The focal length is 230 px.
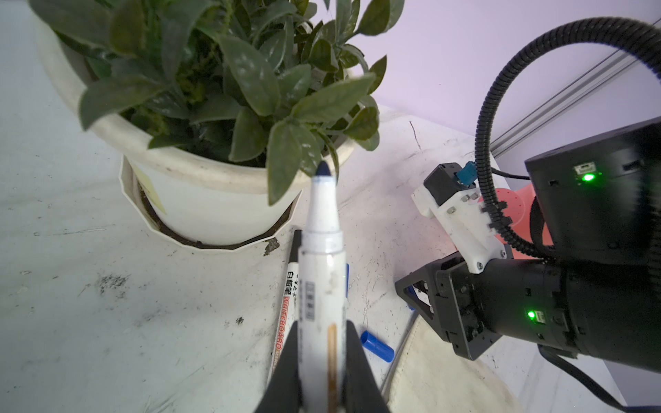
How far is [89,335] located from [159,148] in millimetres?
161

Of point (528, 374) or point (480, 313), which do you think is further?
point (528, 374)

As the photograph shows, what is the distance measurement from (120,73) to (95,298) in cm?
17.2

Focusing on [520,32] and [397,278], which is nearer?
[397,278]

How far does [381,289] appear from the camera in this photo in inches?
10.82

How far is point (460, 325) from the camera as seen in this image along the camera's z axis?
0.18 metres

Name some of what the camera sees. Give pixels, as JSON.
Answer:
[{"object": "uncapped pen", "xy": [322, 272]}, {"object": "potted plant", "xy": [214, 200]}]

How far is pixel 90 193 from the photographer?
0.645 feet

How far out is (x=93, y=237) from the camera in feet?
0.60

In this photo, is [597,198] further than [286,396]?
Yes

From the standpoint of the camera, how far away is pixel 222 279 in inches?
8.25

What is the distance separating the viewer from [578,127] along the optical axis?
19.59 inches

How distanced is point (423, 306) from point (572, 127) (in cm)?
57.3

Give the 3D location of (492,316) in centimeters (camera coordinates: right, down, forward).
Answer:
(13.1, 8.2, 18.1)

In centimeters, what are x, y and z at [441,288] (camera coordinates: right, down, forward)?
(9.6, 6.6, 19.1)

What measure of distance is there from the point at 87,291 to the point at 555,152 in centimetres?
32.4

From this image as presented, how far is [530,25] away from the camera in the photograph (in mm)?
379

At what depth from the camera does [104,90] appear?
7.0 cm
